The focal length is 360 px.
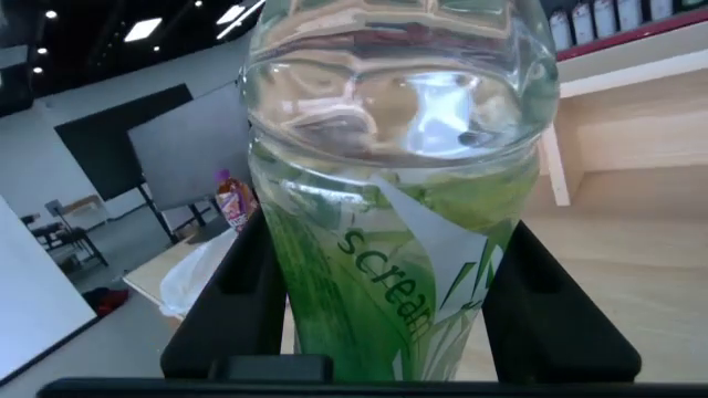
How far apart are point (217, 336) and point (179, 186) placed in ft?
4.141

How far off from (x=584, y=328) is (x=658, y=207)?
498mm

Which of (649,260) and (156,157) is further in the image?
(156,157)

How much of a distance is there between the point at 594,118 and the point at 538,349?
0.582 meters

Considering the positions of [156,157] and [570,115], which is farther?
[156,157]

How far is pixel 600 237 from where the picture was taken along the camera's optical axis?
0.444 meters

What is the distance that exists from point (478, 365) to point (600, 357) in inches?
12.84

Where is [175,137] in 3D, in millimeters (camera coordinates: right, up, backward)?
(-557, 188, -1133)

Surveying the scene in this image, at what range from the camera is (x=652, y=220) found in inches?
16.90

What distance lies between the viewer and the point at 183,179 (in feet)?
3.890

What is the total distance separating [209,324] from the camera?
74 mm

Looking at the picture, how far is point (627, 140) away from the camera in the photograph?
1.705 ft

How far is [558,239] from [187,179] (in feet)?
3.539

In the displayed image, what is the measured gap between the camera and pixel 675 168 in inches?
19.38

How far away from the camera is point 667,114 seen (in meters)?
0.471

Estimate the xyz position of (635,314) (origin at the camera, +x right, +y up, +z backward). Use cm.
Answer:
(26.4, -11.0, -33.6)

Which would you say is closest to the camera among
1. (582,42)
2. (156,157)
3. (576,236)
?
(576,236)

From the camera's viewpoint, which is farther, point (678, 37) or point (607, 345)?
point (678, 37)

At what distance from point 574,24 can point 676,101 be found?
1.571 ft

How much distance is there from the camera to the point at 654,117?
48.3cm

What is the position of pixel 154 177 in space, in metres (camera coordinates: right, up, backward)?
(-0.684, 0.069, -1.244)

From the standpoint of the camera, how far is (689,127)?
0.464 metres

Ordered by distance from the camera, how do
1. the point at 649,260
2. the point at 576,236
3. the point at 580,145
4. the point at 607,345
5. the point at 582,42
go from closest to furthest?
the point at 607,345 < the point at 649,260 < the point at 576,236 < the point at 580,145 < the point at 582,42
